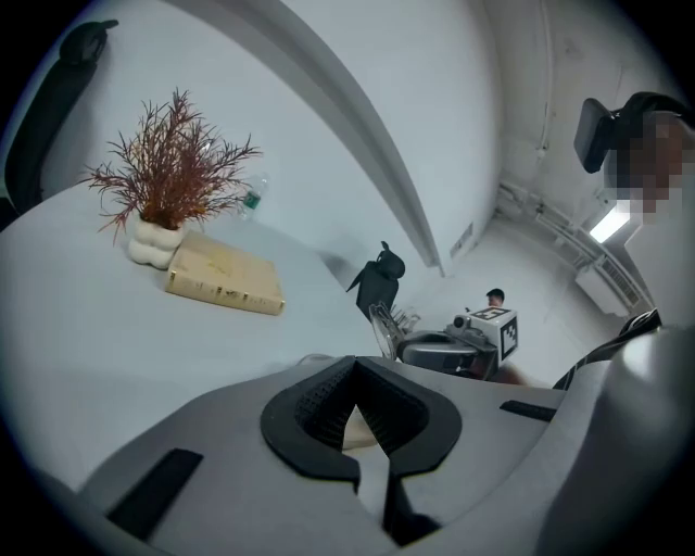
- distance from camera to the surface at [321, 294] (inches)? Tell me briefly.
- 23.0 inches from the camera.
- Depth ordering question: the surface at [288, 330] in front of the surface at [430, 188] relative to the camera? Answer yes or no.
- yes
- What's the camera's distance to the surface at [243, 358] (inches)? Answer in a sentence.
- It's roughly 8.2 inches from the lens.
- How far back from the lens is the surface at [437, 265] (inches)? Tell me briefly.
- Close to 91.9 inches.
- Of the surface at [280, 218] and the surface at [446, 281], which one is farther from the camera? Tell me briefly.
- The surface at [446, 281], I'd say.
